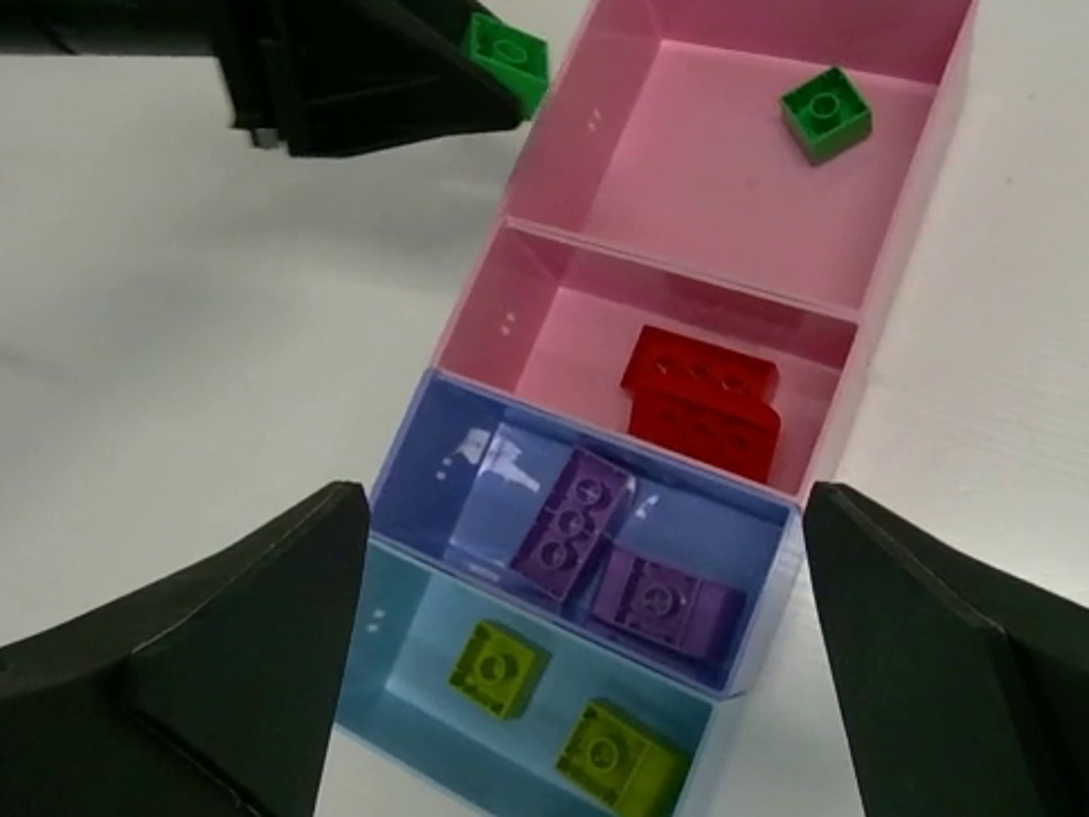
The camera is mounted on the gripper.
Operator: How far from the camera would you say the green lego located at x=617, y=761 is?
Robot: About 35.9 cm from the camera.
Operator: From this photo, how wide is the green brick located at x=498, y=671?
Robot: Close to 3.6 cm.
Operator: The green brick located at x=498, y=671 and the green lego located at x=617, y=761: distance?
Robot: Straight line: 6.5 cm.
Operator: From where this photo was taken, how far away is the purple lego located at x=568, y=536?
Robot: The camera is 39.6 cm from the purple lego located at x=568, y=536.
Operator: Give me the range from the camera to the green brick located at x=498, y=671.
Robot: The camera is 38.8 cm from the green brick located at x=498, y=671.
